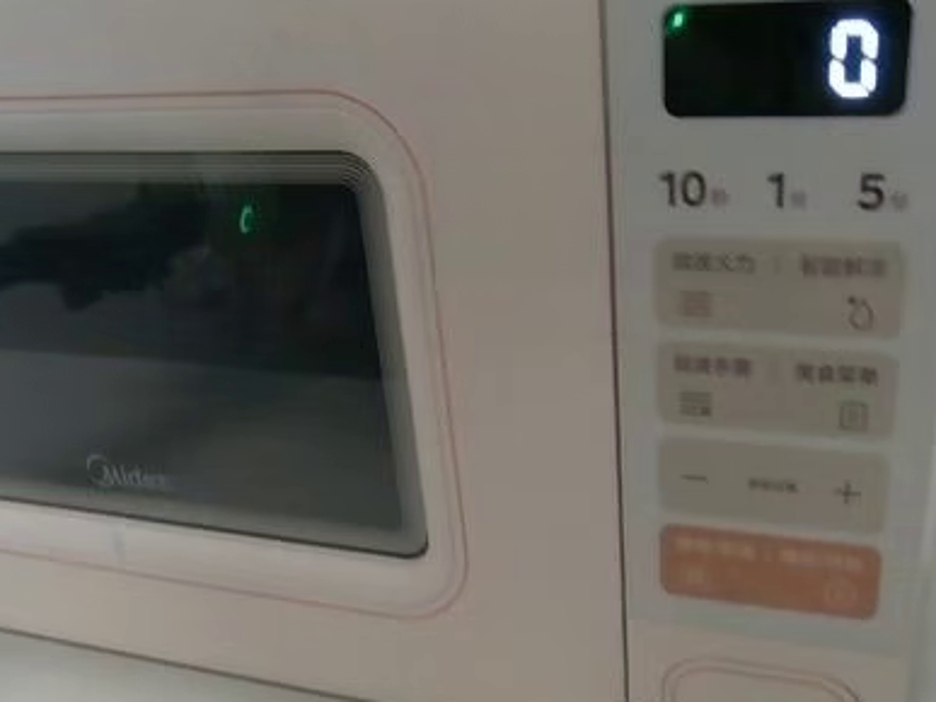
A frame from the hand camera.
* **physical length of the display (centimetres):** 5
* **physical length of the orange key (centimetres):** 6
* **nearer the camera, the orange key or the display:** display
